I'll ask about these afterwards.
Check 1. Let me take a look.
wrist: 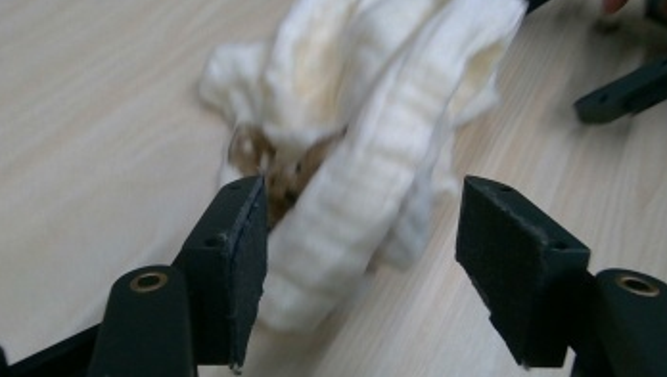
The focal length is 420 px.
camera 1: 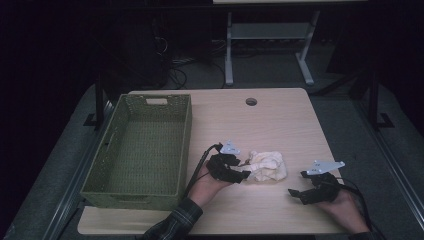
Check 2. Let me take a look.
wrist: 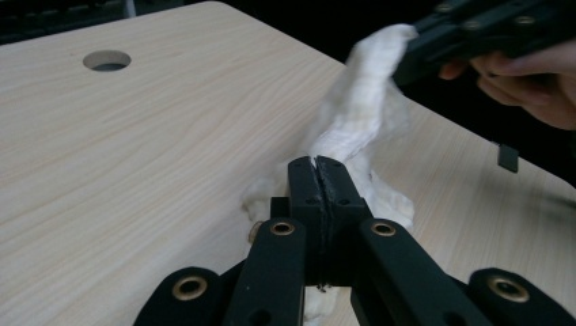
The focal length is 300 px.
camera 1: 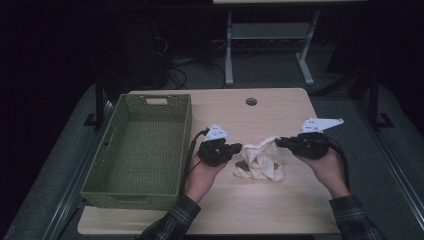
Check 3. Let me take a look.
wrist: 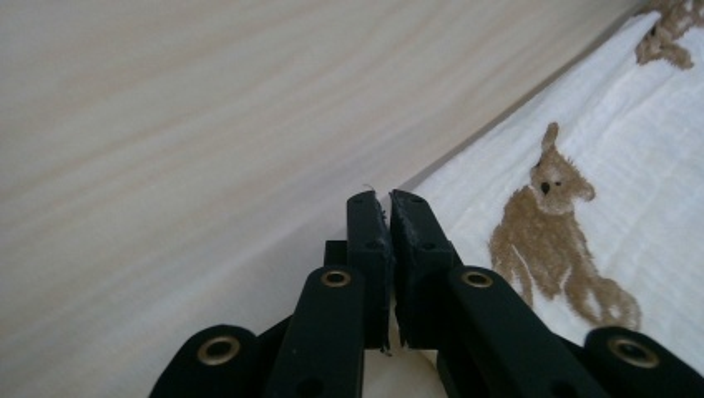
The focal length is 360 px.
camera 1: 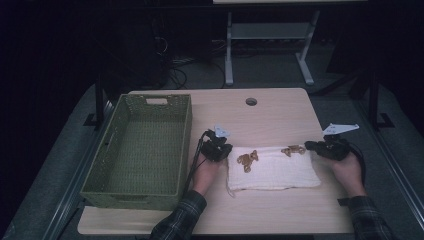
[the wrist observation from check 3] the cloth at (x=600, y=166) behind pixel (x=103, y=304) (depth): 4.4 cm
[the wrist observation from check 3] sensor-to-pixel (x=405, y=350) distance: 11.3 cm
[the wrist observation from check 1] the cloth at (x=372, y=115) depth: 12.5 cm
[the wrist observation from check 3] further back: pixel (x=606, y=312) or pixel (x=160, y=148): pixel (x=160, y=148)
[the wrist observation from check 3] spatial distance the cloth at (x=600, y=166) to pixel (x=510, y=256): 7.6 cm
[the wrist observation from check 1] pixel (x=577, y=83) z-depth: 22.9 cm
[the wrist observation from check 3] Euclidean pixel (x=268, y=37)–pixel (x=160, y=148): 8.8 cm
